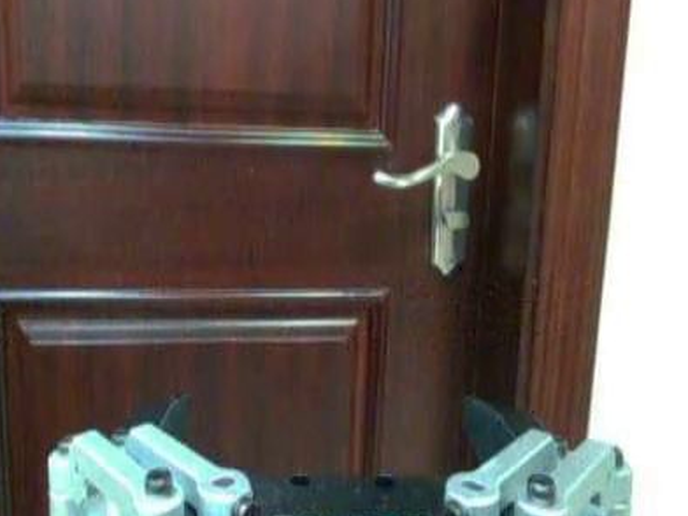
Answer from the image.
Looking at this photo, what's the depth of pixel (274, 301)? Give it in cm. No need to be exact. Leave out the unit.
67
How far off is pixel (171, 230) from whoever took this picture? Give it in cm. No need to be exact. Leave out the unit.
64
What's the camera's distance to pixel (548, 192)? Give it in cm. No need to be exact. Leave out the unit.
60
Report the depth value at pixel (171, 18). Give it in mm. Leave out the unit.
599
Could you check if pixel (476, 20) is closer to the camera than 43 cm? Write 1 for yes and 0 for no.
0
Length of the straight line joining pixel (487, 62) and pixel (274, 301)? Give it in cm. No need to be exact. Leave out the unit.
32
